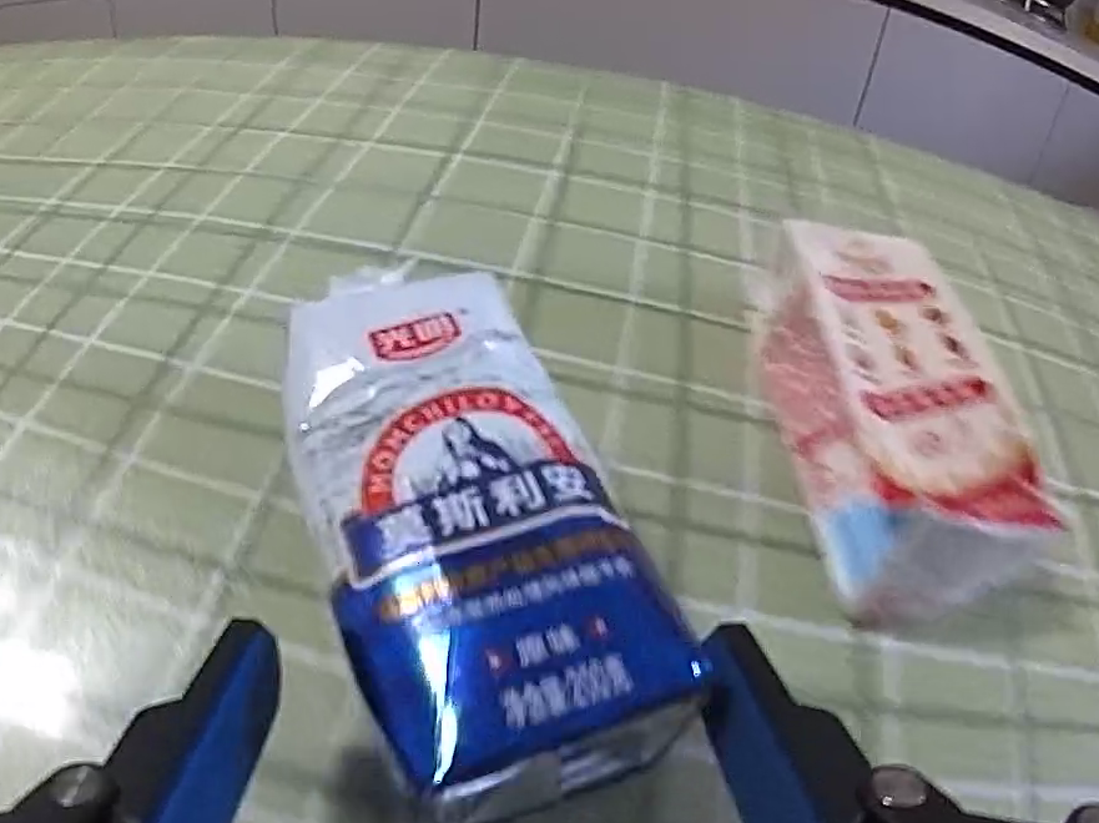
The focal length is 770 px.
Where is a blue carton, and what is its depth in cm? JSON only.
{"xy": [470, 535], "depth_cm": 11.4}
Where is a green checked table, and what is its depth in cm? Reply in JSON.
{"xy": [1, 363], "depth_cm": 18.9}
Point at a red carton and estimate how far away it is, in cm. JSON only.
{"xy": [900, 438], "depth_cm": 15.0}
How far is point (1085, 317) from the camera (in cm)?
24.7
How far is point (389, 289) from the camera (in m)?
0.153
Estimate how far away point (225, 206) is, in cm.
24.5
